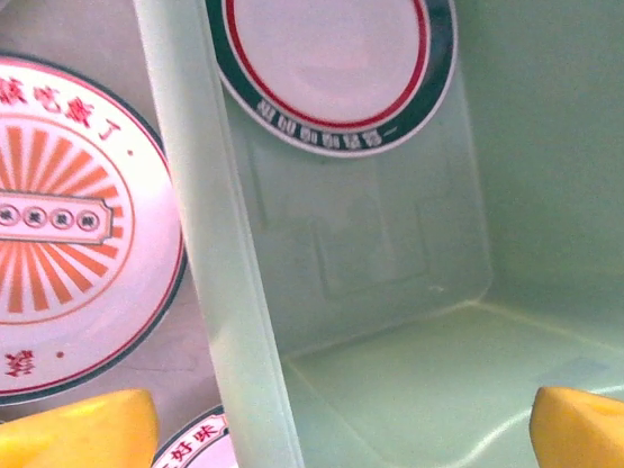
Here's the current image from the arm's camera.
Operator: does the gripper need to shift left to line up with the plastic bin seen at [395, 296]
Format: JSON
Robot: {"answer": false}
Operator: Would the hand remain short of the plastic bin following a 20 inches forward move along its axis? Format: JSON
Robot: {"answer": false}
